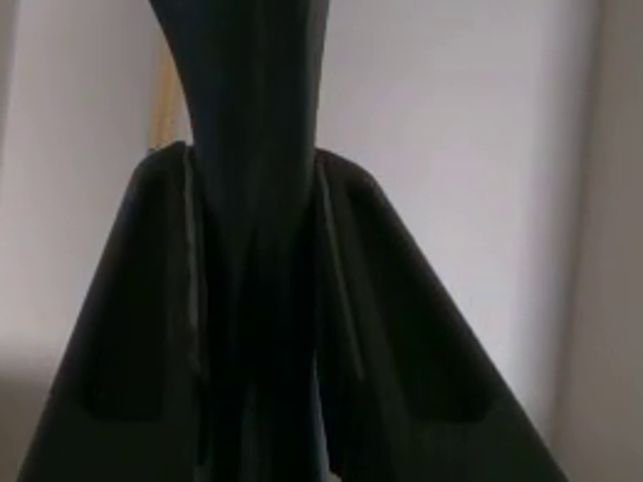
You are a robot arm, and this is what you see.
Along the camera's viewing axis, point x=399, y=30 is 46 centimeters out.
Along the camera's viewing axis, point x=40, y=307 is 46 centimeters out.
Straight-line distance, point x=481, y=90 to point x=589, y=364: 16 centimeters.
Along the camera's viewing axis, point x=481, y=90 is 47 centimeters out.
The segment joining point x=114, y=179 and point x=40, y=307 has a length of 9 centimeters.
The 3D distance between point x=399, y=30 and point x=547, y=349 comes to 20 centimeters.
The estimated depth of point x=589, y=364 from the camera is 44 centimeters.
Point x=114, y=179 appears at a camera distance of 46 centimeters.
